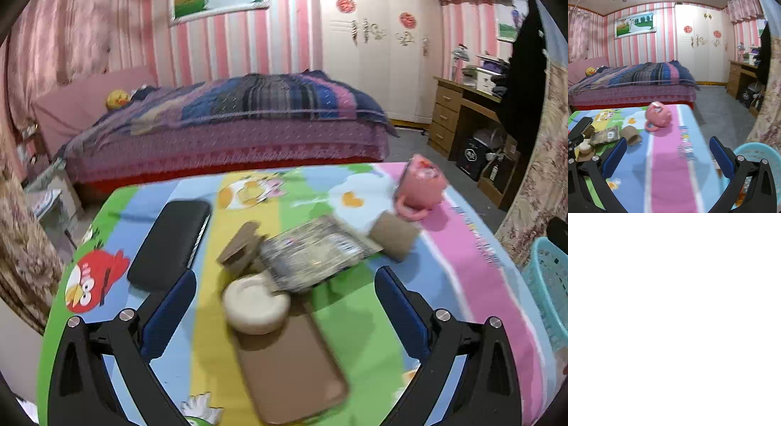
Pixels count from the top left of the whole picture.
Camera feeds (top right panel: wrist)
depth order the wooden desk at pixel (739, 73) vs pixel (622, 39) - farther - Pixel (622, 39)
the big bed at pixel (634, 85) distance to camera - 3.3 ft
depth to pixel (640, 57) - 8.6 ft
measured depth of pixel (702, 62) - 7.3 ft
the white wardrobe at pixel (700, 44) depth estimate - 6.7 ft
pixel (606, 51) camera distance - 7.7 ft
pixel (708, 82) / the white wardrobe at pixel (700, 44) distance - 3.2 ft
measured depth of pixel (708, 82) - 8.1 ft
